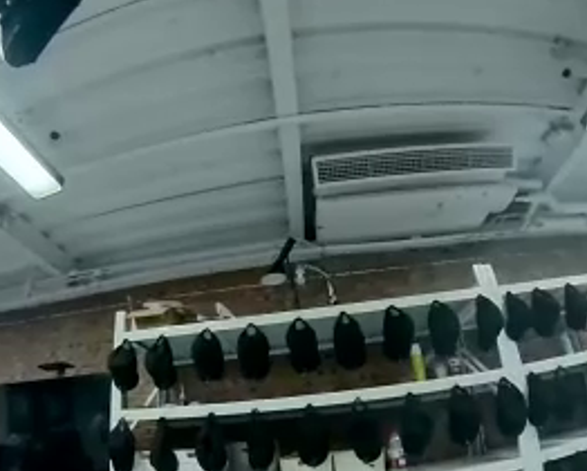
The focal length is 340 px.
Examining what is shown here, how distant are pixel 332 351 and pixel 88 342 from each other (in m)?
1.880

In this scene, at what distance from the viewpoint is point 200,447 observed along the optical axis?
121.0cm

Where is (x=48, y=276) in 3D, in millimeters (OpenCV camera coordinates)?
(-2169, 270, 2539)

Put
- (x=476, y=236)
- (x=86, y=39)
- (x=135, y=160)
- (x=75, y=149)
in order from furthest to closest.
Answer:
(x=476, y=236) → (x=135, y=160) → (x=75, y=149) → (x=86, y=39)

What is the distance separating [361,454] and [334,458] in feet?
0.536

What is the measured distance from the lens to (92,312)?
2388 mm

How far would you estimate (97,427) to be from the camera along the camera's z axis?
4.898 ft

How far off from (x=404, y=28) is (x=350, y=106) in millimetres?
494

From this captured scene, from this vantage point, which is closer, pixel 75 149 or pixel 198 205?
pixel 75 149

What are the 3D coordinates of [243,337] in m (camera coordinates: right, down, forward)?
(-0.226, 0.459, 1.469)

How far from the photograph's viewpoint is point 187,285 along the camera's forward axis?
2463 mm

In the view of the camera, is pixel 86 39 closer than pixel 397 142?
Yes

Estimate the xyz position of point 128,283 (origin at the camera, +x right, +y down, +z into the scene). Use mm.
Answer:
(-1269, 332, 2404)

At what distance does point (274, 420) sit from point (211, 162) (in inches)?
65.12

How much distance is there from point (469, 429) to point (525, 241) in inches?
71.58

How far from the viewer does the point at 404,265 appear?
2.412 meters

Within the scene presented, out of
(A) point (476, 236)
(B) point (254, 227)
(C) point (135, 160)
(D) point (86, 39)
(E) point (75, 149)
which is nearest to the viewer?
(D) point (86, 39)

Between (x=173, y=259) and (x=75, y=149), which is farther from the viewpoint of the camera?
(x=173, y=259)

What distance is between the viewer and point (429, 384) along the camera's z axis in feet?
4.432

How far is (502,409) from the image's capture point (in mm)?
1227

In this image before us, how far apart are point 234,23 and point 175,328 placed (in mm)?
1448

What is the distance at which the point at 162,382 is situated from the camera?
1.413 meters

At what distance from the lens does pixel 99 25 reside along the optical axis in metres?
1.283
